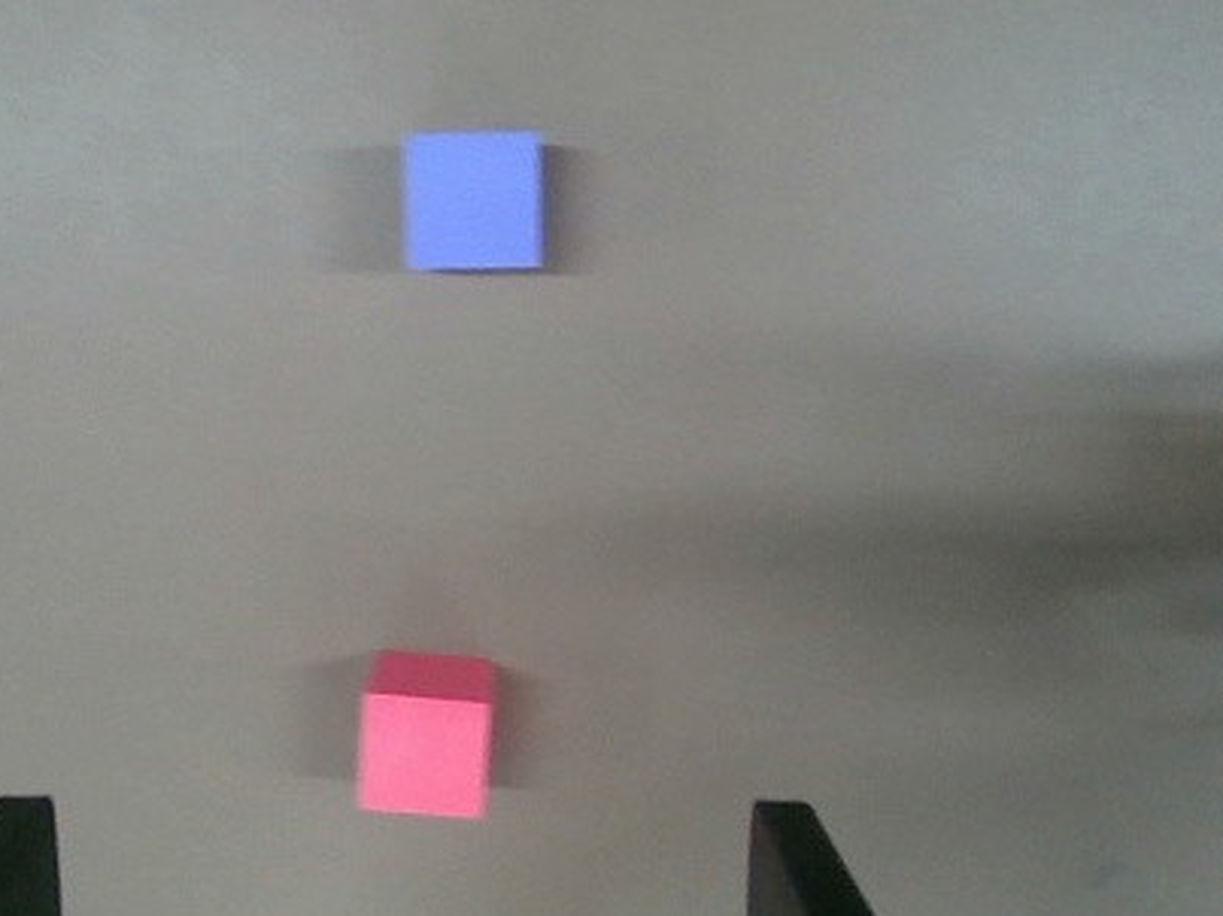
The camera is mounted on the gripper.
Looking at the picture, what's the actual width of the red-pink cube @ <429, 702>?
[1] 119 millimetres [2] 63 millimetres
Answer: [2] 63 millimetres
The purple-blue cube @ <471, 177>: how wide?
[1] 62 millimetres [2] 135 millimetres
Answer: [1] 62 millimetres
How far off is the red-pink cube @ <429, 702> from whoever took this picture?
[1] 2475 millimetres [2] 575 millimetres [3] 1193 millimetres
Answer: [2] 575 millimetres
